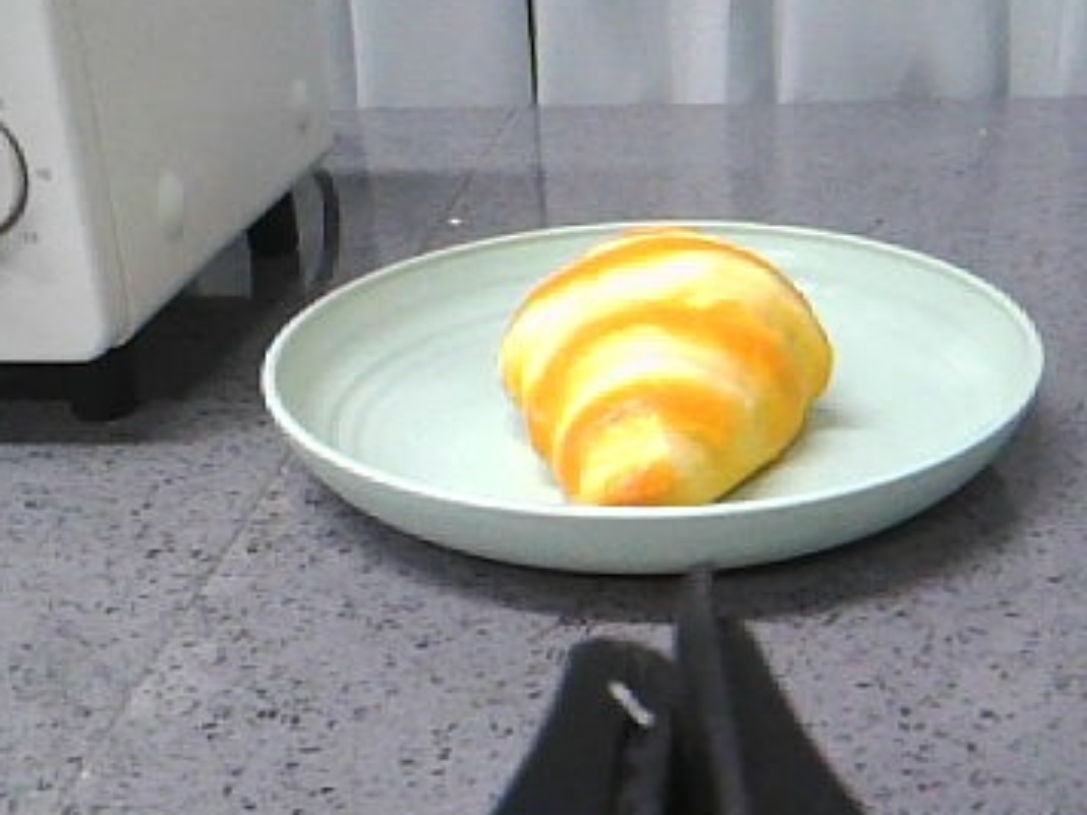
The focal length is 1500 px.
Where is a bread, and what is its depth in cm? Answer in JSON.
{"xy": [664, 364], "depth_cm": 34.3}
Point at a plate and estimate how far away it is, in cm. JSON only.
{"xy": [380, 380], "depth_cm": 41.9}
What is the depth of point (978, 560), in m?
0.333
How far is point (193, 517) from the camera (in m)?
0.364
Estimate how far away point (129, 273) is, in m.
0.392
